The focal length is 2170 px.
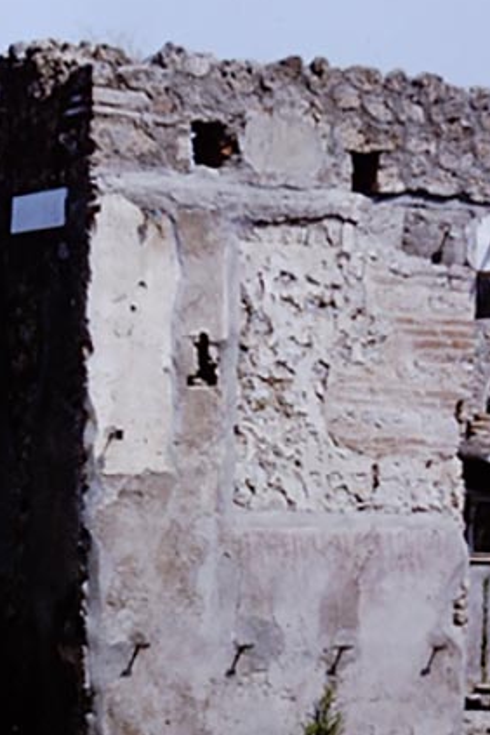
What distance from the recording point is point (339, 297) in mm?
8779

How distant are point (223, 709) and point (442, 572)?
1148 mm

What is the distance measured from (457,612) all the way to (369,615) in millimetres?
451

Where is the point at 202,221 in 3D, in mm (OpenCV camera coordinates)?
(-165, -566, 8483)

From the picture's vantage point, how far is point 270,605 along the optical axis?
851 cm

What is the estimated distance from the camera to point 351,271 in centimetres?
882

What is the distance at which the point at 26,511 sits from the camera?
856cm

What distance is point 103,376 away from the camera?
8.19 metres

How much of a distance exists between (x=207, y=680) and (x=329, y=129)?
7.44ft

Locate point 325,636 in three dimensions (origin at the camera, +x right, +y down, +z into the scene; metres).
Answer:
(0.32, 1.08, 8.62)

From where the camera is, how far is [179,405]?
837 centimetres

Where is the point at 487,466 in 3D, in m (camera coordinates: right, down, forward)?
(1.72, 0.70, 15.34)

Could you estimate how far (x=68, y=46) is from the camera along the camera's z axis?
8513mm

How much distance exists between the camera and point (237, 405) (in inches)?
334

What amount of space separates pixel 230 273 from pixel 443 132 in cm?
121

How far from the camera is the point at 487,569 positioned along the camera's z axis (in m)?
15.9

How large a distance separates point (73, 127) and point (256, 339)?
1082mm

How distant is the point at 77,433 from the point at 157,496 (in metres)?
0.40
